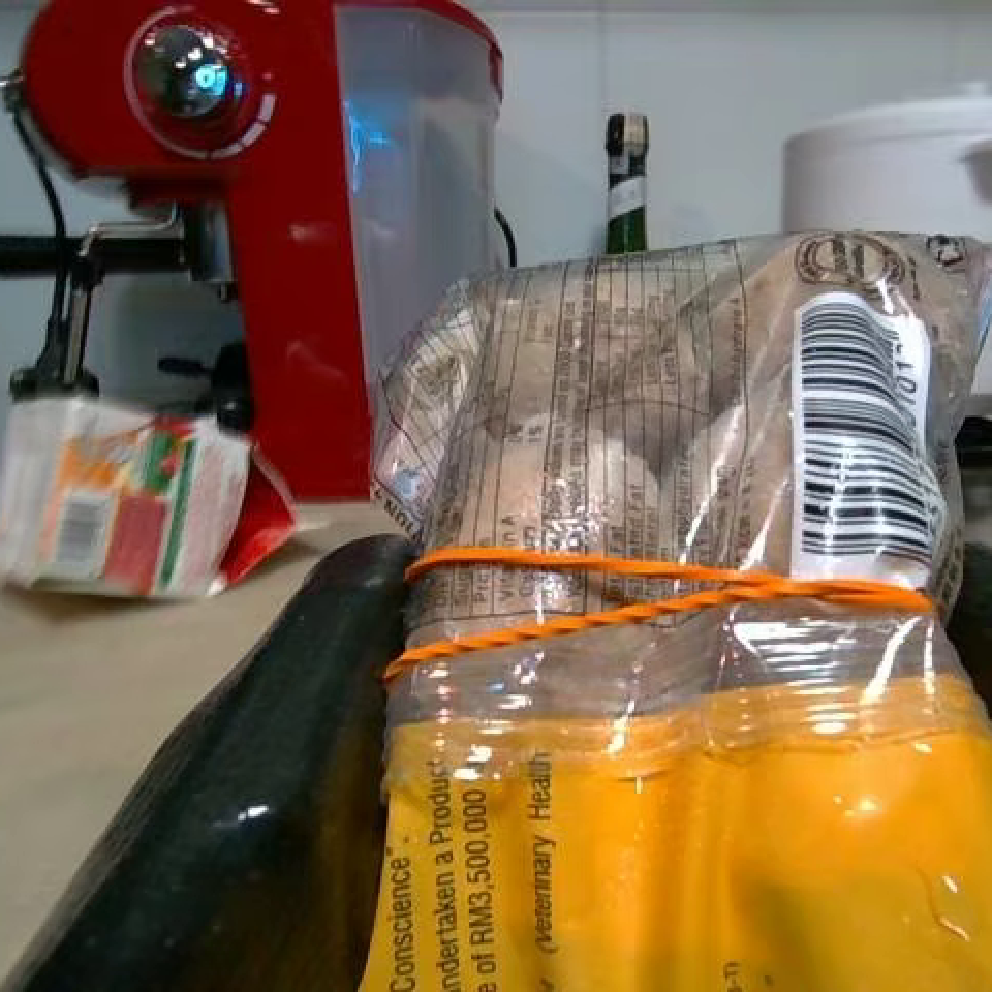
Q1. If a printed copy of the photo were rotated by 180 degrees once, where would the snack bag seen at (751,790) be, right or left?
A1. left

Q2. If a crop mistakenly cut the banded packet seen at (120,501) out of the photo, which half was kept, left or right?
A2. right

